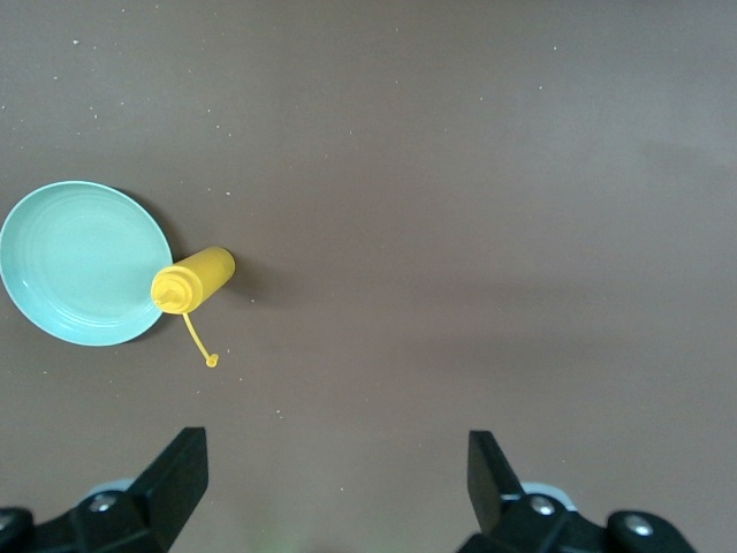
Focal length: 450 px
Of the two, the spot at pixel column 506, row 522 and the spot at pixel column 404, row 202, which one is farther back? spot at pixel column 404, row 202
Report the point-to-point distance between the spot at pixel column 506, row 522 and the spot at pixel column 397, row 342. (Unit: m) 0.490
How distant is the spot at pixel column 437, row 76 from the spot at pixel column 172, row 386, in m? 0.515
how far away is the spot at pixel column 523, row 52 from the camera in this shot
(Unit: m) 0.519
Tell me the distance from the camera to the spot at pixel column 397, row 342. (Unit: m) 0.589
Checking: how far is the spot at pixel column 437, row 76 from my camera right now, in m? 0.520
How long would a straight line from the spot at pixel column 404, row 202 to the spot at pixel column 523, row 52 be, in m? 0.222
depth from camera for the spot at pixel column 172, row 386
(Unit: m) 0.587
